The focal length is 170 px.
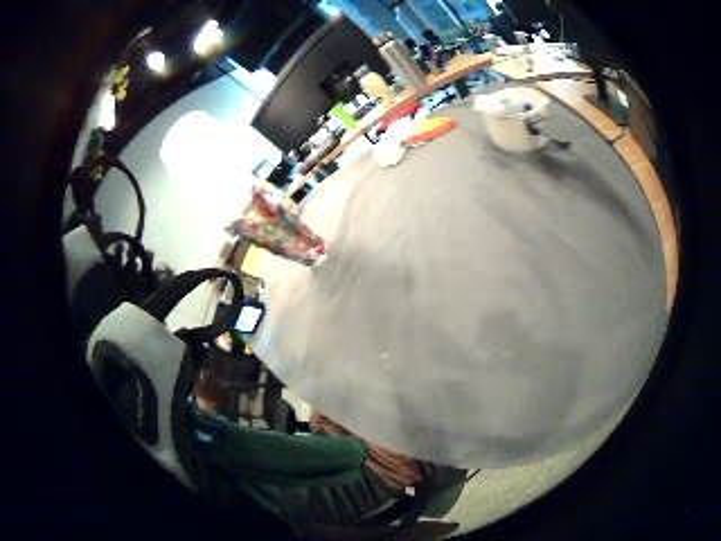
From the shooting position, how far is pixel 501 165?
22.1 cm

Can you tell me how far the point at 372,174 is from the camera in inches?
19.02

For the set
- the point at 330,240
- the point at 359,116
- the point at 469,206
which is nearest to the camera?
the point at 469,206

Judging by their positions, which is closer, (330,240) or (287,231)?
(287,231)

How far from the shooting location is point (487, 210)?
21.3 centimetres

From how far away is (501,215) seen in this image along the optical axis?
196mm

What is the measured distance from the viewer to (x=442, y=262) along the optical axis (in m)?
0.226

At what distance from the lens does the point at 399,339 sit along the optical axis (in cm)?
21.5

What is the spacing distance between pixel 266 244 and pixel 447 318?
0.998ft

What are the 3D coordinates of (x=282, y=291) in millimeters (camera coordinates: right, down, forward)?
(-260, 146, 516)

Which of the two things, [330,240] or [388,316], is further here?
[330,240]

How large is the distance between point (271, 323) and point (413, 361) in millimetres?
457

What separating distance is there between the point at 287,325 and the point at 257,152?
2.645 metres

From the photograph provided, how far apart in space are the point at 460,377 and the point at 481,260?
141mm

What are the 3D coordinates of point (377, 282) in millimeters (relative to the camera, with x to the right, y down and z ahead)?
(22, 61, 285)

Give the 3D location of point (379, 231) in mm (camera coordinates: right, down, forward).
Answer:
(31, -31, 342)

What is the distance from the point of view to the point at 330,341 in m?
0.286

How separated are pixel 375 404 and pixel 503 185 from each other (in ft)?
1.193

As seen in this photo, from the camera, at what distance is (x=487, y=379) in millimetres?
125

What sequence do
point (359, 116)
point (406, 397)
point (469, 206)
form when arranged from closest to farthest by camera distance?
point (406, 397)
point (469, 206)
point (359, 116)

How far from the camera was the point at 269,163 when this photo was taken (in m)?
1.829

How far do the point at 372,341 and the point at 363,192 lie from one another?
0.367m

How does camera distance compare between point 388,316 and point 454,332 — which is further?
point 388,316
